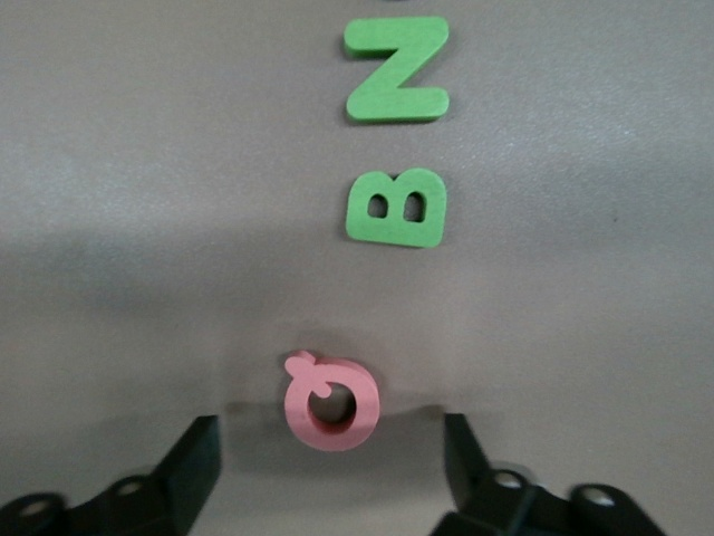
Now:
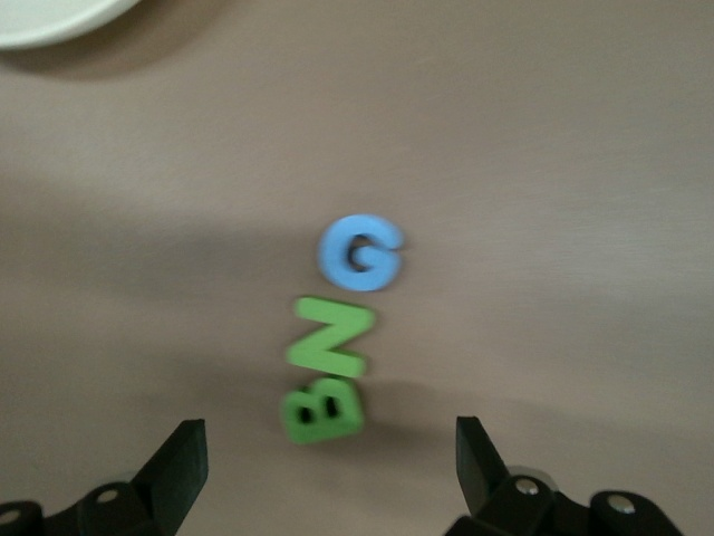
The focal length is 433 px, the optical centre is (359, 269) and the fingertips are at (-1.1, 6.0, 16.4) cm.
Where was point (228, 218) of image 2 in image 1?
out of view
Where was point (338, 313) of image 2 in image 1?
[403, 29]
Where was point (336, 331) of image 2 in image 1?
[406, 55]
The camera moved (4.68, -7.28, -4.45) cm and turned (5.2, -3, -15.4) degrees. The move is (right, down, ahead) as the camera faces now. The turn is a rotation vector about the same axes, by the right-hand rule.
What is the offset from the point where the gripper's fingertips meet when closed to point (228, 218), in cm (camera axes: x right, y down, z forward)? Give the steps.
In image 1: out of view, so can't triangulate
Depth by eye ≈ 18.9 cm
Right of the camera = (x − centre x) × depth ÷ focal length = (228 − 359) × 18.9 ÷ 433 = -5.7 cm
Down from the camera = (y − centre y) × depth ÷ focal length = (218 − 269) × 18.9 ÷ 433 = -2.2 cm
From the fingertips = (right, down, depth) − fingertips = (-5.7, -2.2, 18.9) − (-1.1, 6.0, 16.4) = (-4.6, -8.2, 2.5) cm
If I closed now, would that point be between the fingertips? no
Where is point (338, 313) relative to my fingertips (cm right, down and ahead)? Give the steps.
In image 1: (403, 29)
Lens distortion: small
Corrected for the turn = (403, 29) rotated by (-5.2, 3, 15.4) degrees = (479, 98)
Parallax in y = 98 − 313 = -215 px
Pixels from centre = 98 − 269 = -171 px
Depth = (focal length × move down − pixels from centre × move ahead) ÷ parallax = (433 × (-7.28) − (-171) × (-4.45)) ÷ (-215) = (-3152.24 − 760.95) ÷ (-215) = -3913.19 ÷ (-215) = 18.2 cm
Right of the camera = (x − centre x) × depth ÷ focal length = (338 − 359) × 18.2 ÷ 433 = -0.9 cm
Down from the camera = (y − centre y) × depth ÷ focal length = (313 − 269) × 18.2 ÷ 433 = 1.8 cm
From the fingertips = (right, down, depth) − fingertips = (-0.9, 1.8, 18.2) − (-1.1, 6.0, 16.4) = (0.2, -4.2, 1.8) cm
If I closed now, would that point be between the fingertips? no
